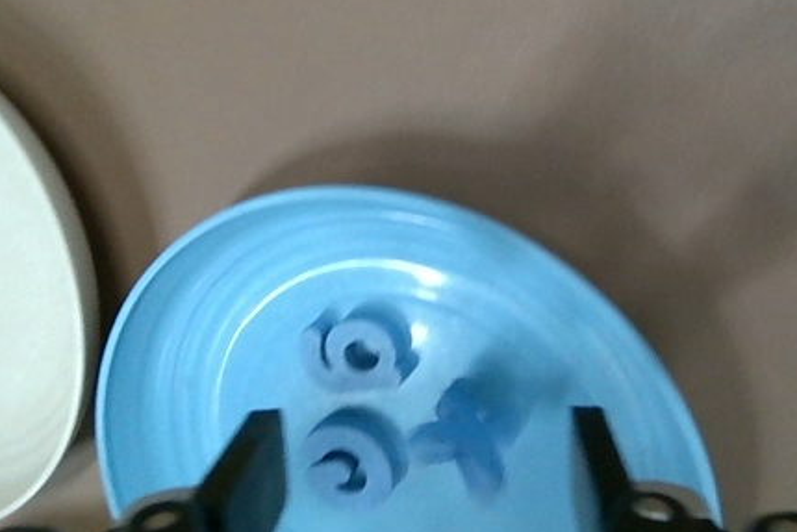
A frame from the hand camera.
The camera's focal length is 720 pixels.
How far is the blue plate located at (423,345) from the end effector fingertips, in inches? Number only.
2.4
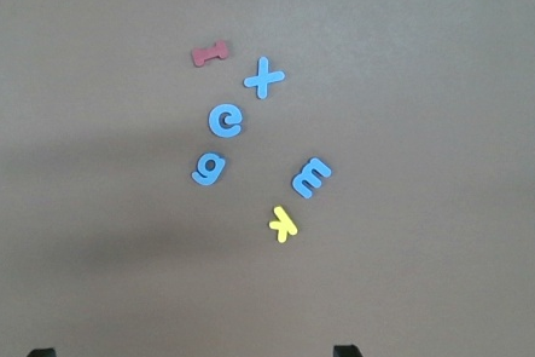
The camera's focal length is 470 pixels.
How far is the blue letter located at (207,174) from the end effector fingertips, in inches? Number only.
12.1
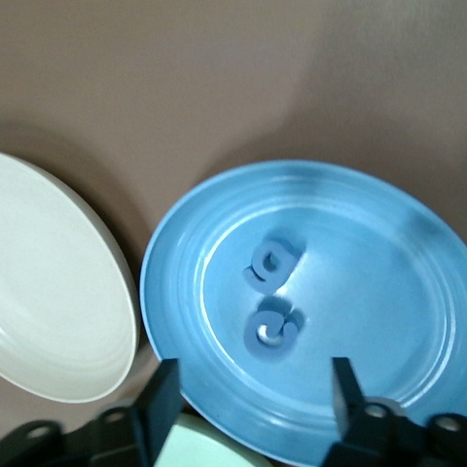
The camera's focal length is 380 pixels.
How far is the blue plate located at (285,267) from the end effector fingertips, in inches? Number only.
2.5
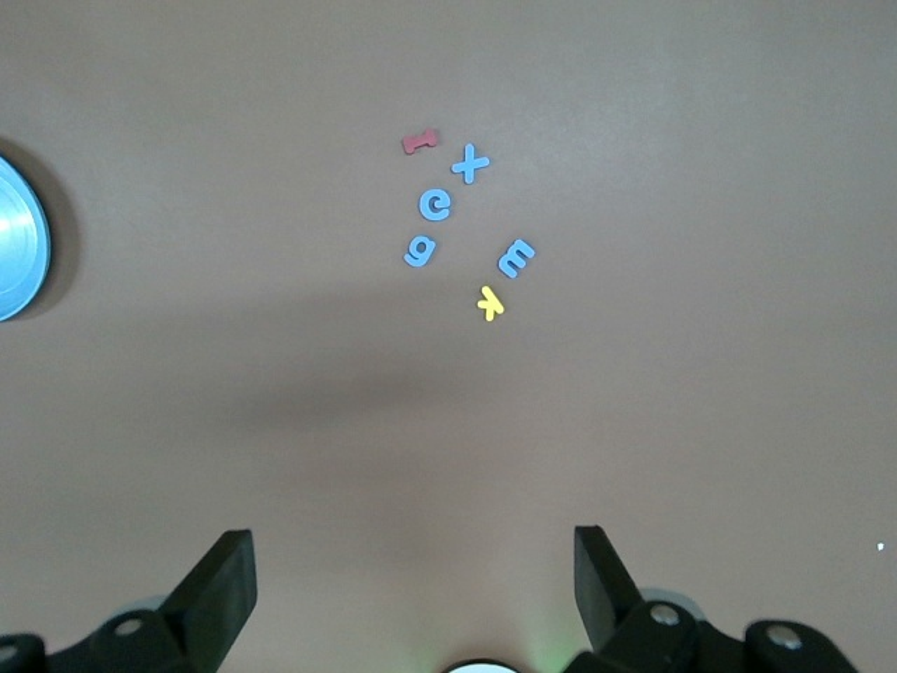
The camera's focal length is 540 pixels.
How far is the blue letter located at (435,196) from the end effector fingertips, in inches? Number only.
17.4
